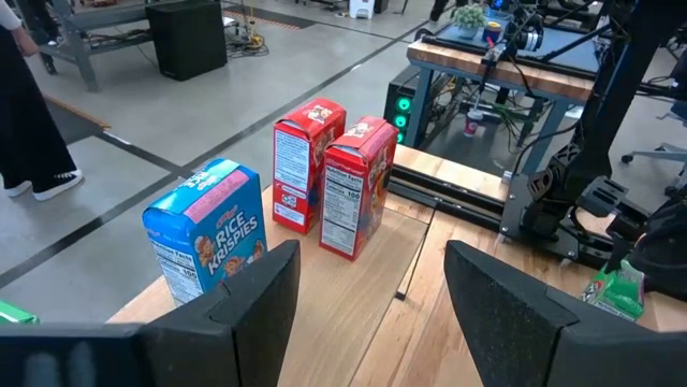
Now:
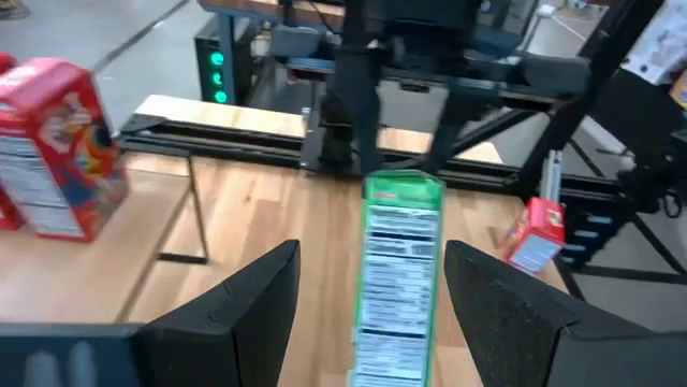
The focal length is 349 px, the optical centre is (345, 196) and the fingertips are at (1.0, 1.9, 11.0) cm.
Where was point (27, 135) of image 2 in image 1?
[362, 176]
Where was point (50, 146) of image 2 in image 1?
[367, 185]
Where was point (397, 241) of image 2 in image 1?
out of view
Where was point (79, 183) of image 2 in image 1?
[368, 214]
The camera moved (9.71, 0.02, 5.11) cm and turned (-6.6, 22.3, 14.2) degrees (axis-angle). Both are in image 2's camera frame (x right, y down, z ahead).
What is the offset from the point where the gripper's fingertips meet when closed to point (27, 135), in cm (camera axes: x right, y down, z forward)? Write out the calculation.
Same point in image 1: (362, 176)
Lens distortion: small
With the camera's turn undone = (362, 176) rotated by (6.6, -22.3, -14.2) degrees = (211, 147)
Disparity in x = 211 - 27 = 184 px
Pixels from centre = 211 - 345 = -134 px
Depth = (focal length * move right - pixels from centre * move ahead) / disparity = (349 * 9.71 - (-134) * 5.11) / 184 = (3388.79 - (-684.74)) / 184 = 4073.53 / 184 = 22.1 cm
Right of the camera ~ -20.5 cm
Down from the camera ~ -3.9 cm
From the fingertips = (right, down, depth) - fingertips = (-20.5, -3.9, 22.1) - (1.0, 1.9, 11.0) = (-21.5, -5.8, 11.1) cm
Is that point where the fingertips would close? no
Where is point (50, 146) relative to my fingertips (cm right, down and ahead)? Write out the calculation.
Same point in image 1: (367, 185)
Lens distortion: small
With the camera's turn undone = (367, 185) rotated by (6.6, -22.3, -14.2) degrees = (219, 155)
Disparity in x = 219 - 50 = 169 px
Pixels from centre = 219 - 345 = -126 px
Depth = (focal length * move right - pixels from centre * move ahead) / disparity = (349 * 9.71 - (-126) * 5.11) / 169 = (3388.79 - (-643.86)) / 169 = 4032.65 / 169 = 23.9 cm
Right of the camera ~ -20.5 cm
Down from the camera ~ -3.4 cm
From the fingertips = (right, down, depth) - fingertips = (-20.5, -3.4, 23.9) - (1.0, 1.9, 11.0) = (-21.5, -5.3, 12.9) cm
Is that point where the fingertips would close? no
